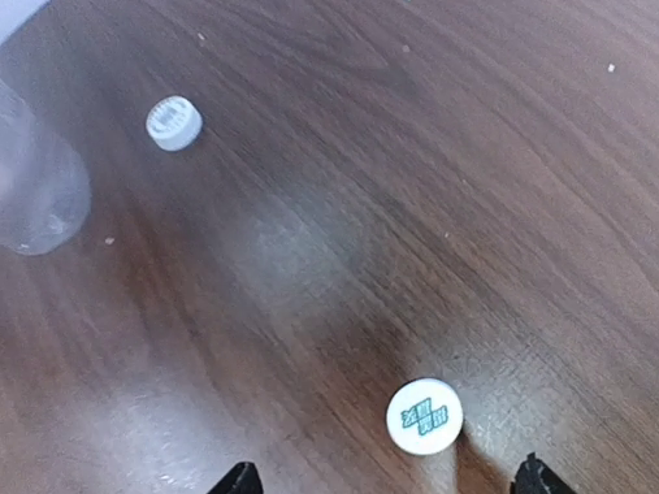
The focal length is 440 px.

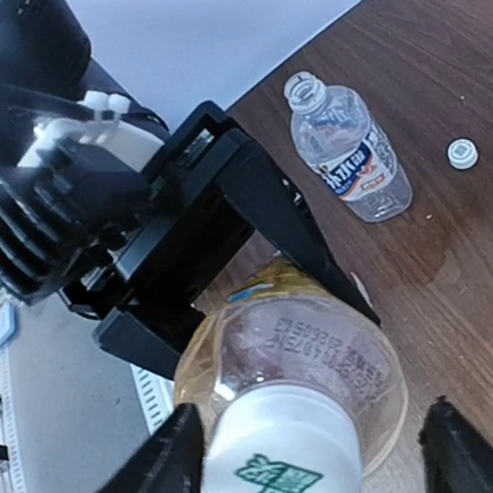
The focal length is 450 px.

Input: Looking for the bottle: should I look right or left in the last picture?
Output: Right.
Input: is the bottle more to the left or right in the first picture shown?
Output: Left.
